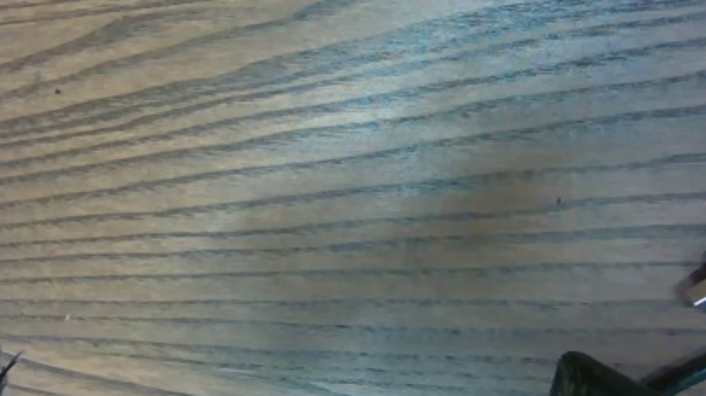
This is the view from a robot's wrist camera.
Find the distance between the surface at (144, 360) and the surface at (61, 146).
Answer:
82 mm.
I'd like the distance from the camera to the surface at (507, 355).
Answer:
167 mm.
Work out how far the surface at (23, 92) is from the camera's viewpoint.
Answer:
190 mm.
